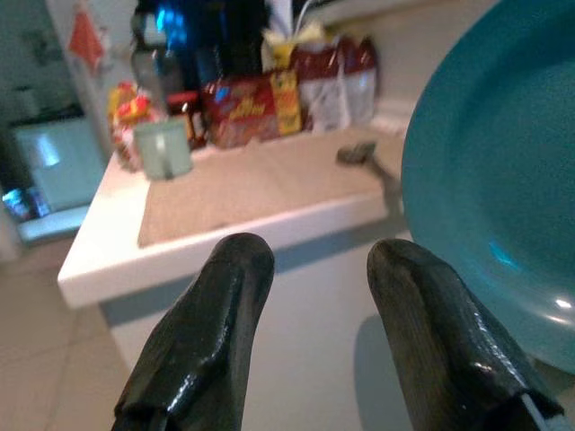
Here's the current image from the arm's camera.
distance from camera to point x=540, y=269 ... 0.246 metres
3D dist point x=409, y=145 to point x=486, y=57 ... 0.072 metres
point x=137, y=21 distance from lens ... 0.663 metres
point x=409, y=145 camera depth ... 0.254 metres
dist point x=553, y=190 to point x=137, y=21 ... 0.708 metres
distance camera to point x=529, y=57 ... 0.231 metres
